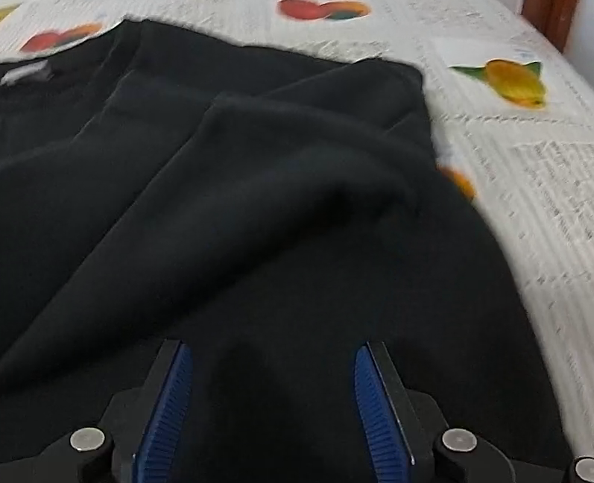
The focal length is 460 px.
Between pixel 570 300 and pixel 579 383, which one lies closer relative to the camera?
pixel 579 383

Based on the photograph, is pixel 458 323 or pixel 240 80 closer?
pixel 458 323

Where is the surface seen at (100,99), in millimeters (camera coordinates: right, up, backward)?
(-127, 93, -270)

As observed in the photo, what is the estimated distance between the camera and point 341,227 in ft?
0.607

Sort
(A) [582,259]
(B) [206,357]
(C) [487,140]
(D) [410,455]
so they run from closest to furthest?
1. (D) [410,455]
2. (B) [206,357]
3. (A) [582,259]
4. (C) [487,140]

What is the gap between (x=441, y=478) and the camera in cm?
7.1

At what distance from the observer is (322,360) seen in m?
0.155

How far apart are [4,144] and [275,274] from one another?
20.6 centimetres

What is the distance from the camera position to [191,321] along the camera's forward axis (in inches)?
6.39

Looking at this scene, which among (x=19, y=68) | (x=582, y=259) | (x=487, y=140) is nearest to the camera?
(x=582, y=259)

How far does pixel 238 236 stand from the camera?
0.167m

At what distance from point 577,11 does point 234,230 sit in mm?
526

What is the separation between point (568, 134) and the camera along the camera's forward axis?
268 mm

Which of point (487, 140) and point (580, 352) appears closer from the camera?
point (580, 352)

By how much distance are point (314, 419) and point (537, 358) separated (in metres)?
0.086

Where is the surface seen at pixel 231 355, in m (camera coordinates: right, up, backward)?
(-0.022, -0.039, -0.155)

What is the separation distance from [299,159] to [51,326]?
116 millimetres

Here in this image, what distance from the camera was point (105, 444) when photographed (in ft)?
0.231

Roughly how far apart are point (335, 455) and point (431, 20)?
1.212ft

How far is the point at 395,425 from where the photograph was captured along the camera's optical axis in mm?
82

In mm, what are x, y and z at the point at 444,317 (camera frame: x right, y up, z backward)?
(55, -28, -162)

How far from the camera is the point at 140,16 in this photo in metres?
0.369

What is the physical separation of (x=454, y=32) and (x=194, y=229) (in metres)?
0.311
